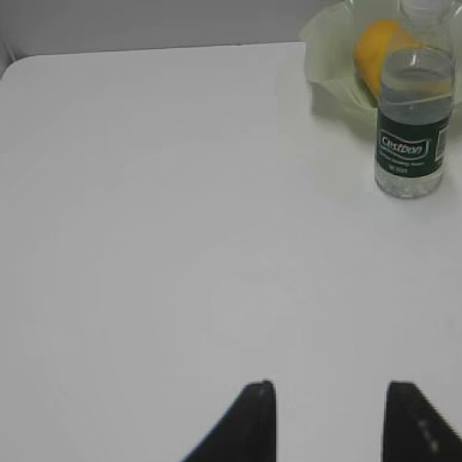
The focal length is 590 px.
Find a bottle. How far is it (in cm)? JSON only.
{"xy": [418, 66], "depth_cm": 42.7}
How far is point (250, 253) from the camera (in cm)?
46.9
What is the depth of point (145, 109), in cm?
60.3
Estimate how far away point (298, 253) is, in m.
0.47
